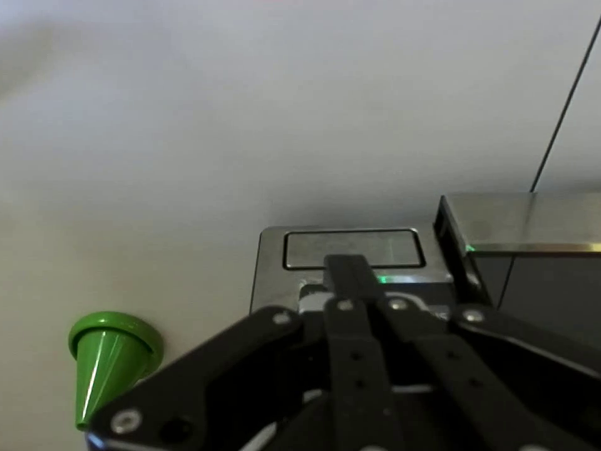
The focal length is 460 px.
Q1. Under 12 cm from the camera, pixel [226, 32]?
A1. no

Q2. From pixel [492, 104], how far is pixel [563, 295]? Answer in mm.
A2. 94

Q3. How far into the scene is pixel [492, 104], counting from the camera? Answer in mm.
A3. 226

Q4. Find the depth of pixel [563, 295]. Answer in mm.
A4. 185

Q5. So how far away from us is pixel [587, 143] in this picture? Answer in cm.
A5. 23.8

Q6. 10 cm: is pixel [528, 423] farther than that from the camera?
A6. no

